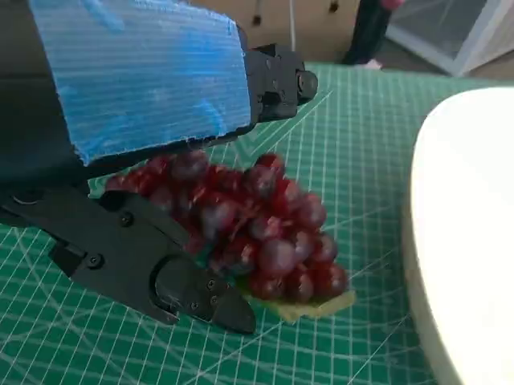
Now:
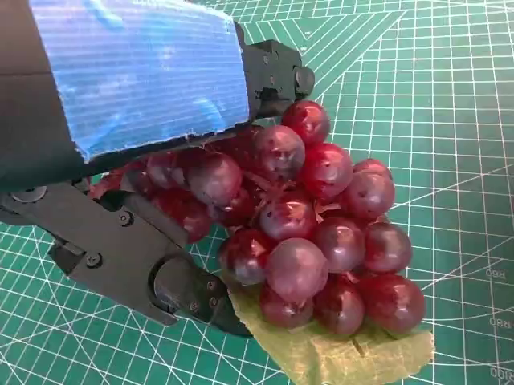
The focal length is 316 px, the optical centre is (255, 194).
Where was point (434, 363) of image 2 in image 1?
[351, 327]
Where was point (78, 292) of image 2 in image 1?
[74, 294]
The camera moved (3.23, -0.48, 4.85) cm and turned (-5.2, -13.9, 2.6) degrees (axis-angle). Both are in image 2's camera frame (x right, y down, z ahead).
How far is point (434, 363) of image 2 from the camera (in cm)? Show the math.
In image 1: (351, 327)
Lens distortion: small
With the camera's turn undone = (351, 327) rotated by (5.2, 13.9, -2.6) degrees = (444, 301)
Parallax in y = 301 - 363 = -62 px
Pixels from centre = 301 - 194 = 107 px
Depth = (focal length * move down - pixels from centre * move ahead) / parallax = (316 * (-0.48) - 107 * 4.85) / (-62) = (-151.68 - 518.95) / (-62) = -670.63 / (-62) = 10.8 cm
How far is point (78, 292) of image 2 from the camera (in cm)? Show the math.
In image 1: (74, 294)
Lens distortion: small
With the camera's turn undone = (74, 294) rotated by (5.2, 13.9, -2.6) degrees = (171, 261)
Parallax in x = 171 - 78 = 93 px
Pixels from centre = 171 - 255 = -84 px
Depth = (focal length * move right - pixels from centre * move ahead) / parallax = (316 * 3.23 - (-84) * 4.85) / 93 = (1020.68 - (-407.4)) / 93 = 1428.08 / 93 = 15.4 cm
